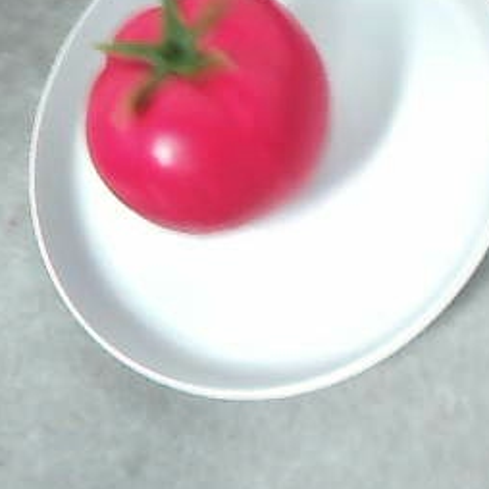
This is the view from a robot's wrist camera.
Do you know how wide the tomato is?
7.4 centimetres.
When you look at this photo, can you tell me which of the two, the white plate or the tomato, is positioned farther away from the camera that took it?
The white plate.
